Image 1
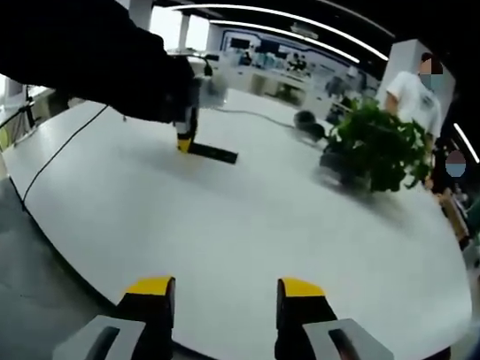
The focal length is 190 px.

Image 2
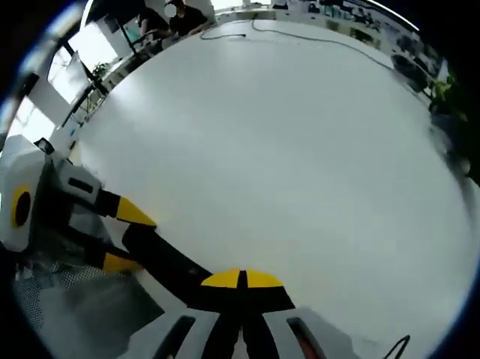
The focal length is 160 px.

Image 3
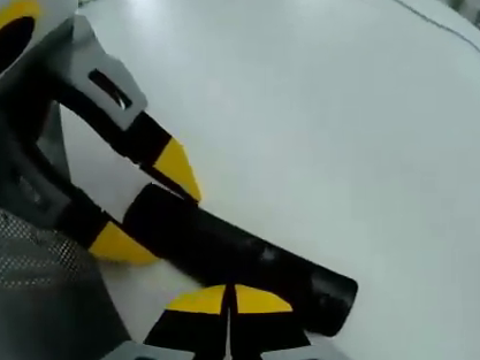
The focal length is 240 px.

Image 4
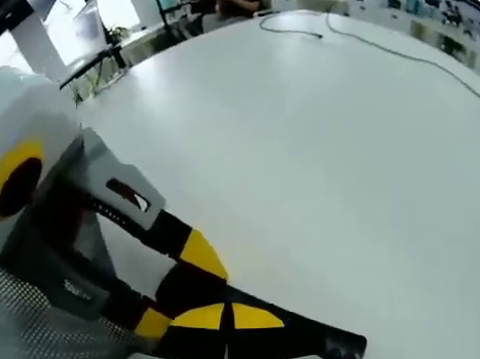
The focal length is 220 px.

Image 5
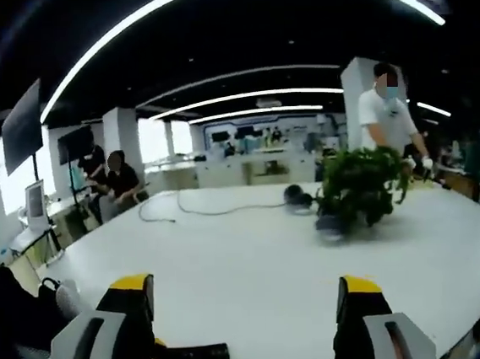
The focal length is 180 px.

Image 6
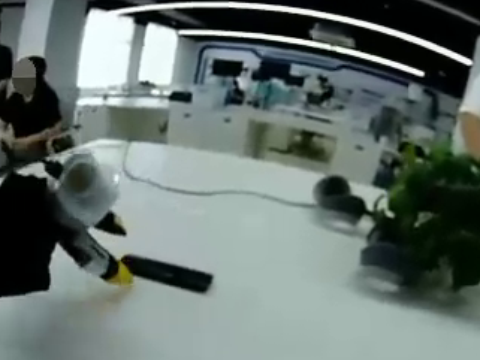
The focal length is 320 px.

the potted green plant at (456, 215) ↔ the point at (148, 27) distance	5.68 meters
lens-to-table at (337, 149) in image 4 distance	0.21 meters
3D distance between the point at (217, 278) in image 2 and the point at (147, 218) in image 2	0.10 meters
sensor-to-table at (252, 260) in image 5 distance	0.45 meters
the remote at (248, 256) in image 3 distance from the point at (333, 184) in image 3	0.08 meters
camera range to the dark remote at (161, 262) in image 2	0.13 meters
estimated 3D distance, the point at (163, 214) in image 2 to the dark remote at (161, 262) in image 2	0.05 meters
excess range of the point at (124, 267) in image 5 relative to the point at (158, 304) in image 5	0.13 meters
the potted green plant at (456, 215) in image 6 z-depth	0.44 meters
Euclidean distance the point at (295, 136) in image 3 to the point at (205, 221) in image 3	0.10 meters
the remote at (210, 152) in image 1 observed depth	0.46 meters
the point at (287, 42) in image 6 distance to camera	5.09 meters
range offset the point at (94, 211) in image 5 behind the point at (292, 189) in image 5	0.86 meters
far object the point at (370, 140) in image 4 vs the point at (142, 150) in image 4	The point at (142, 150) in image 4
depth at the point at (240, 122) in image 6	2.77 meters
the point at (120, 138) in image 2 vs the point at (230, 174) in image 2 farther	The point at (120, 138) in image 2
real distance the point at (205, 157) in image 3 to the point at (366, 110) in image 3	0.15 meters
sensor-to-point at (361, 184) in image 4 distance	0.18 meters
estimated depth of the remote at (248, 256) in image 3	0.13 meters
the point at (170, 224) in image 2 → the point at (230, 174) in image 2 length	0.08 meters
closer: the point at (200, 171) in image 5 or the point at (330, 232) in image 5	The point at (330, 232) in image 5
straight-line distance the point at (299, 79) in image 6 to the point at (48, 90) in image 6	4.15 meters
